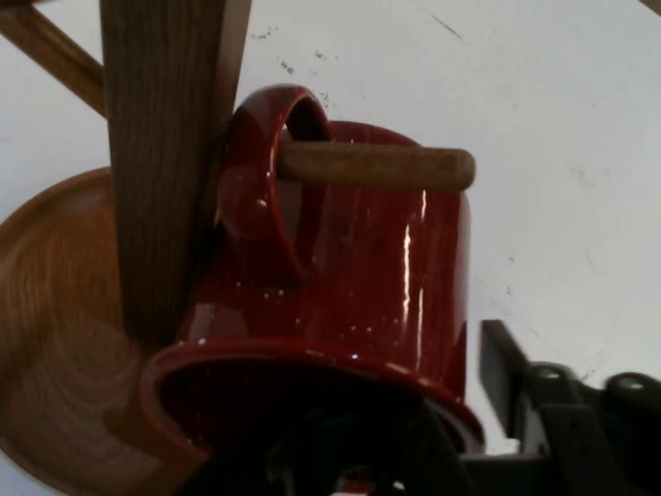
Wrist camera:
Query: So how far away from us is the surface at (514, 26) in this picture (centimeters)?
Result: Approx. 45 centimeters
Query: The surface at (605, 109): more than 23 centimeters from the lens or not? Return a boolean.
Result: True
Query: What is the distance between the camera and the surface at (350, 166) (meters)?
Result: Approx. 0.13 meters
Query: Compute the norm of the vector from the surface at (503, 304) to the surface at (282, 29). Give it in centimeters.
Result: Approx. 22 centimeters
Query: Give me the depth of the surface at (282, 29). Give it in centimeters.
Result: Approx. 39 centimeters
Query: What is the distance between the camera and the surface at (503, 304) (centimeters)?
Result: Approx. 33 centimeters
